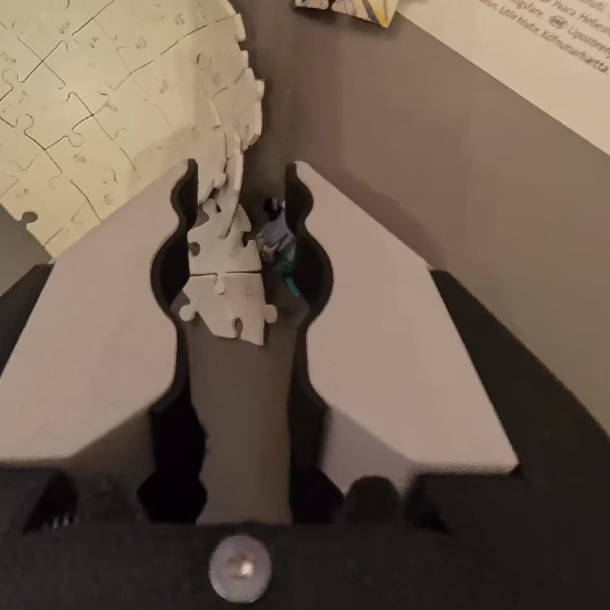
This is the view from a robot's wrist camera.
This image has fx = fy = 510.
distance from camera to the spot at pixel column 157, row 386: 2.9 inches
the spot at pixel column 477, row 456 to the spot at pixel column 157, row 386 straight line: 1.7 inches
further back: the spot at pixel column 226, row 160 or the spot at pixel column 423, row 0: the spot at pixel column 226, row 160
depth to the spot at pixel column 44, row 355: 2.9 inches
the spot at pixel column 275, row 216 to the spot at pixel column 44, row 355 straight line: 3.9 inches
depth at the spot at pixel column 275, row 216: 6.4 inches
